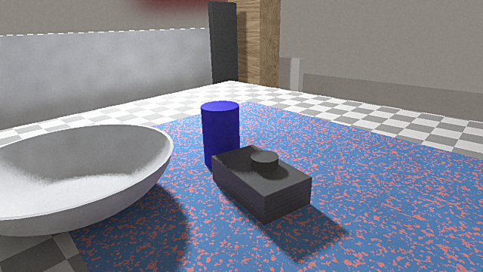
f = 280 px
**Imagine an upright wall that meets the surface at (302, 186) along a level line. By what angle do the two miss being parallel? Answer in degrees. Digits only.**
1

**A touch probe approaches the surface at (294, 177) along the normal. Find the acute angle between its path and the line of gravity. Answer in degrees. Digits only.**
0

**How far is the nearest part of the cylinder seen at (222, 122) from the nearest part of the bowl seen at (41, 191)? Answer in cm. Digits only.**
3.7

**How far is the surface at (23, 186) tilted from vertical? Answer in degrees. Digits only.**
58

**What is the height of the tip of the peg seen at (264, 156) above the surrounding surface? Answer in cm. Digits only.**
1.0

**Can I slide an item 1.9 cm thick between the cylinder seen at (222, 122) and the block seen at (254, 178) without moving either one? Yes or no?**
No

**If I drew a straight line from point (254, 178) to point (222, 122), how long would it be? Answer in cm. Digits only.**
7.8

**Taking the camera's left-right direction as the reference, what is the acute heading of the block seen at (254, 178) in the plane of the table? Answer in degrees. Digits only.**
57

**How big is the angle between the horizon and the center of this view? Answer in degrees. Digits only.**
22

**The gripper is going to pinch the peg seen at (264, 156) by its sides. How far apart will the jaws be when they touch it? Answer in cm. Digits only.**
2.6

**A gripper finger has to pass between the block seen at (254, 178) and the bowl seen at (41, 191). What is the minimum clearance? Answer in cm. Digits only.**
3.9

